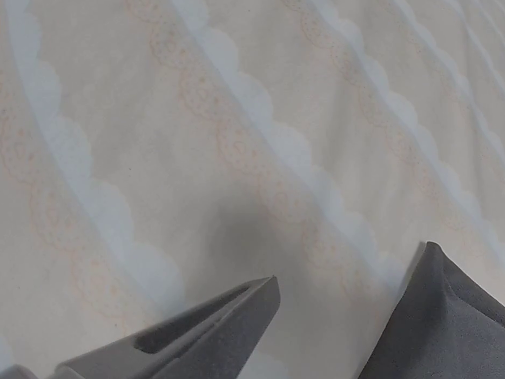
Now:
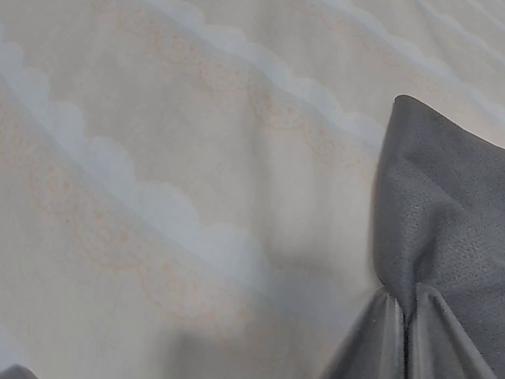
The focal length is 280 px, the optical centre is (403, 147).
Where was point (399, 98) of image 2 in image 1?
[426, 245]
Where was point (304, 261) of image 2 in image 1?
out of view
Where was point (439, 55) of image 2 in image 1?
[474, 187]
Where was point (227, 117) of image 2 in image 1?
[278, 246]
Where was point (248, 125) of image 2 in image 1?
[295, 258]
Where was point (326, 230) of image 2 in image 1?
[337, 359]
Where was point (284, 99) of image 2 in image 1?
[331, 233]
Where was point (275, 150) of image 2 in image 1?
[314, 286]
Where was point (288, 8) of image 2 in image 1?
[357, 115]
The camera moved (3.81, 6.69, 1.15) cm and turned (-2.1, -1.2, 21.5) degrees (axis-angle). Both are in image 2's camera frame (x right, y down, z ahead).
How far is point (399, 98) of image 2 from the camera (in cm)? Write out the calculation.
In image 1: (426, 245)
Lens distortion: small
With the camera's turn undone = (426, 245) rotated by (2.1, 1.2, -21.5) degrees = (464, 218)
Shift in y = 218 − 98 = 120 px
Pixels from centre = 218 − 147 = 71 px
Depth = (focal length × move down − pixels from centre × move ahead) ÷ shift = (280 × 6.69 − 71 × 1.15) ÷ 120 = (1873.2 − 81.65) ÷ 120 = 1791.55 ÷ 120 = 14.9 cm
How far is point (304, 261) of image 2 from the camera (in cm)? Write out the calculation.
In image 1: out of view, so can't triangulate
Depth by eye ≈ 9.2 cm
